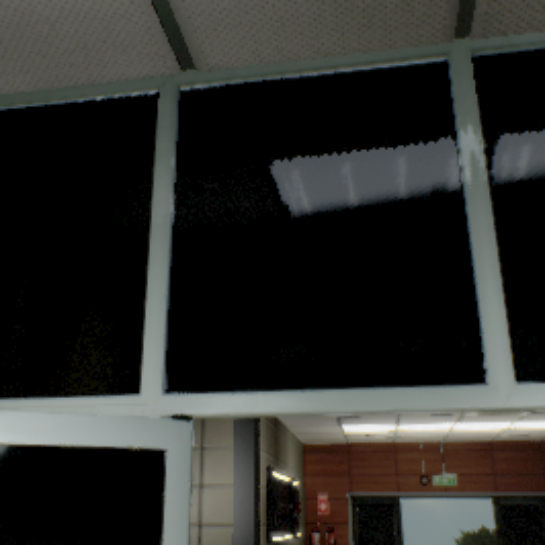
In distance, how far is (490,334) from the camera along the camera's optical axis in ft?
6.56

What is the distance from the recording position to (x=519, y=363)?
78.1 inches

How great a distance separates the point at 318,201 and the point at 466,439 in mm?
12792

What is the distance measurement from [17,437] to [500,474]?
13.8m

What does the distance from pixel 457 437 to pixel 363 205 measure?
40.5 feet

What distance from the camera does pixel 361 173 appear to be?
2285 millimetres

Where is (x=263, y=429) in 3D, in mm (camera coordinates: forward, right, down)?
(9596, -148, 2301)

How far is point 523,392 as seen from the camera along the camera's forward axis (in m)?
1.93

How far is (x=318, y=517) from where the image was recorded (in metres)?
14.2

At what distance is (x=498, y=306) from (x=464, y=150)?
0.55 meters

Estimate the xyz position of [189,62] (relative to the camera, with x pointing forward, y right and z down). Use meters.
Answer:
(2.48, -0.32, -0.79)

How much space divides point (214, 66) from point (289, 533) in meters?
10.3

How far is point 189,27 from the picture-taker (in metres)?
2.29

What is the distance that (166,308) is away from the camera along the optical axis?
7.21 feet

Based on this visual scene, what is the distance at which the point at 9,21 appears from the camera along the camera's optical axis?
2241 mm

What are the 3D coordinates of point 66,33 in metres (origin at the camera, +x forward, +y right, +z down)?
(2.30, -0.73, -0.84)

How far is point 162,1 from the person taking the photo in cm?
219
